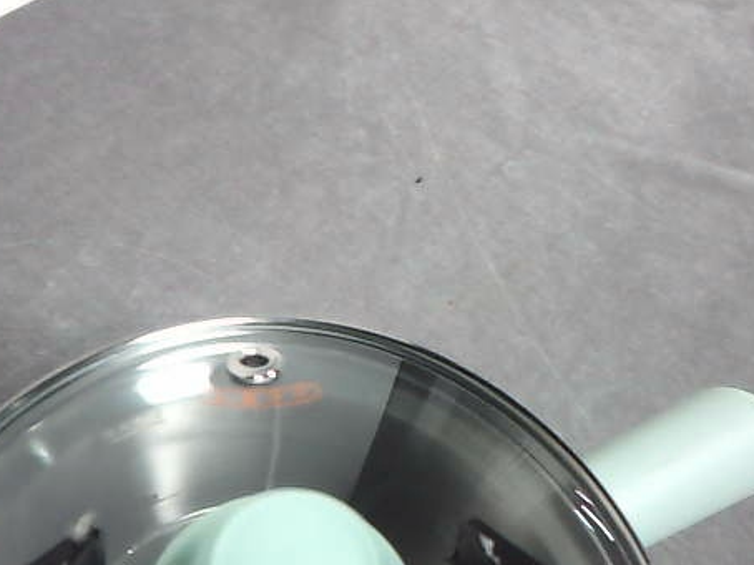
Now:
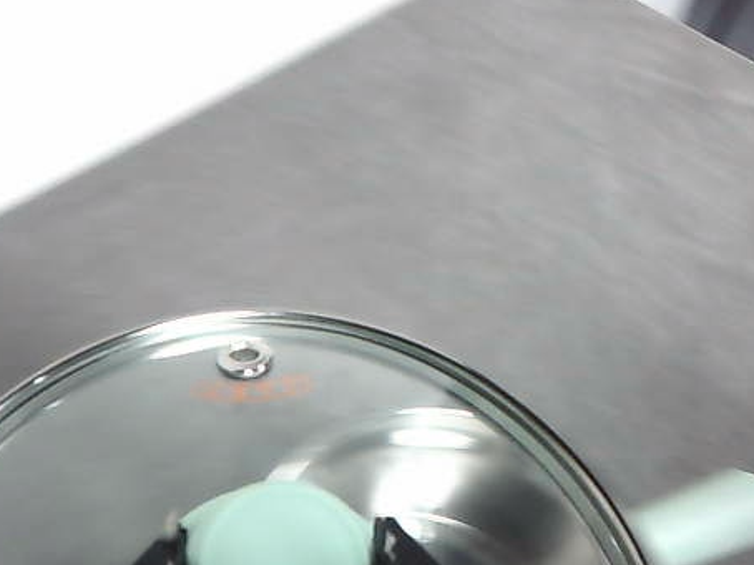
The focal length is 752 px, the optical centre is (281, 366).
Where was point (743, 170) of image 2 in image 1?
[661, 55]
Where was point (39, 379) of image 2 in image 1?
moved
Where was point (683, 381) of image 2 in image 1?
[619, 299]
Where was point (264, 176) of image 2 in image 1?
[82, 96]
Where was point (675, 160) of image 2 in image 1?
[582, 49]
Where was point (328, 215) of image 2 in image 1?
[165, 136]
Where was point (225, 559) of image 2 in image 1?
moved
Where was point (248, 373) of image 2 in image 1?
moved
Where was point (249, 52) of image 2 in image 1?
out of view
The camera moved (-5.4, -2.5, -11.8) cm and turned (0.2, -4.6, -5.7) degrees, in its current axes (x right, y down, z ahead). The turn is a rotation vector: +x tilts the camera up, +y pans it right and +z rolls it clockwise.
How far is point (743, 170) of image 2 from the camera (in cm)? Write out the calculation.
In image 1: (661, 55)
Lens distortion: small
Corrected for the turn = (661, 55) rotated by (-0.2, 4.6, 5.7) degrees = (770, 88)
Parallax in y = 88 − 170 = -82 px
Pixels from centre = 88 − 366 = -278 px
Depth = (focal length × move down − pixels from centre × move ahead) ÷ parallax = (752 × (-2.5) − (-278) × (-11.8)) ÷ (-82) = (-1880 − 3280.4) ÷ (-82) = -5160.4 ÷ (-82) = 62.9 cm
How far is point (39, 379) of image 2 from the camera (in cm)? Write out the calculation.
In image 1: it moved, so can't triangulate
Depth ≈ 17.5 cm
